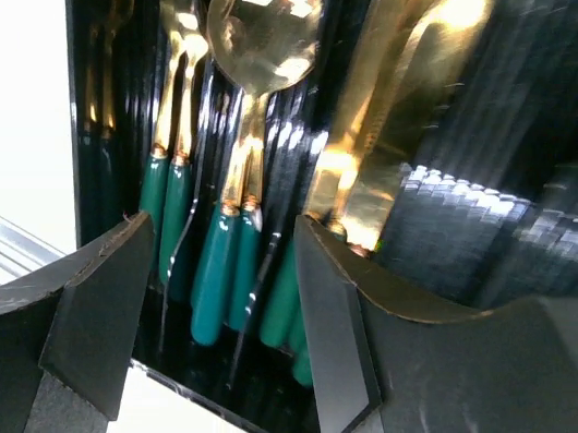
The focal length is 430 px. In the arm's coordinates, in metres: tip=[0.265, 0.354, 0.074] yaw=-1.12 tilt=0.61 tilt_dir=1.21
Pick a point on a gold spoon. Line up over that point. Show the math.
Gold spoon: at (264, 13)
Where the gripper would land: (271, 172)
Error right in the image ≈ 0.005 m
Error up in the image ≈ 0.067 m
Image right, in the arm's axes = (cos(yaw), sin(yaw)) = (cos(-1.12), sin(-1.12)) = (0.436, -0.900)
Image up, in the arm's axes = (-sin(yaw), cos(yaw)) = (0.900, 0.436)
Move = error right · image right + error up · image up = 0.005 · (0.436, -0.900) + 0.067 · (0.900, 0.436) = (0.062, 0.025) m
Target = tip + move = (0.265, 0.354) + (0.062, 0.025) = (0.327, 0.379) m
Distance to move = √(0.062² + 0.025²) = 0.067 m
Lined up already (within 0.02 m)? 0.067 ≥ 0.02, so no
